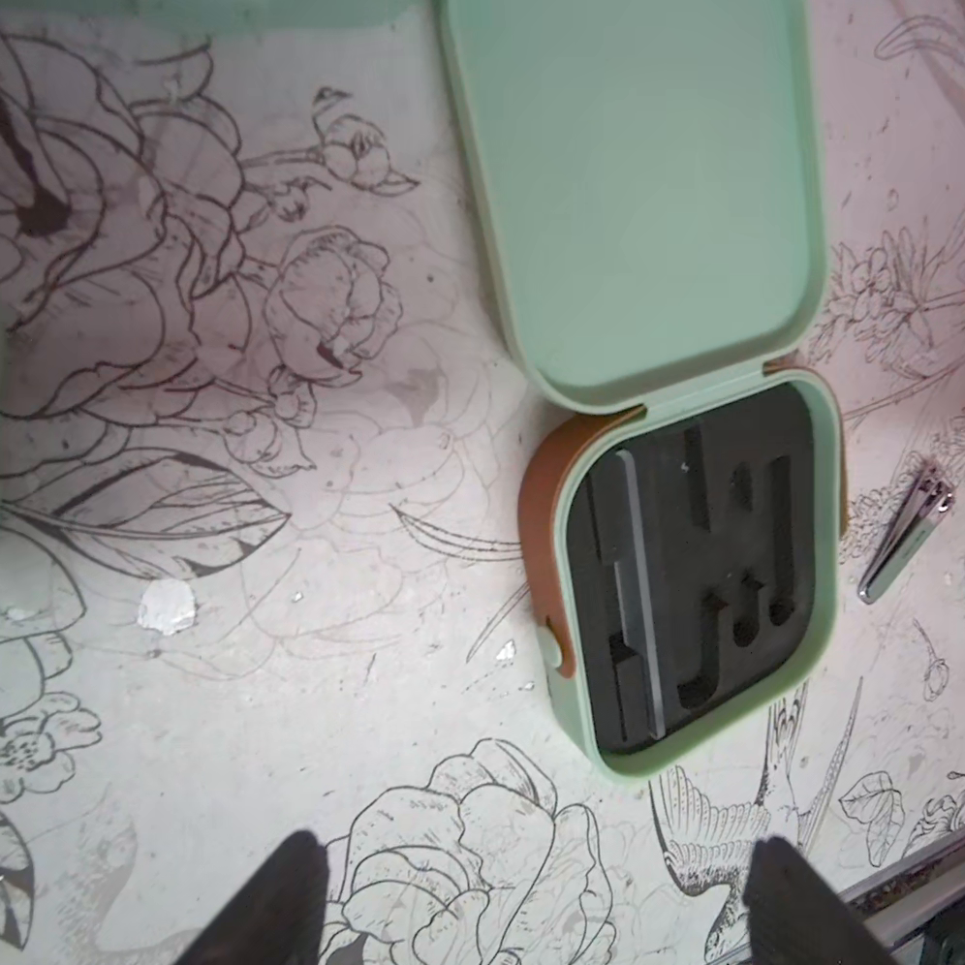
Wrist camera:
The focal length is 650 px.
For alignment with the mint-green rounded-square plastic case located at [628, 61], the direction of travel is right.
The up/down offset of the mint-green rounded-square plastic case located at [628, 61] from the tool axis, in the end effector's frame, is 10.7 cm up.
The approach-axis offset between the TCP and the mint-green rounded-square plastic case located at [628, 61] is 13.0 cm.
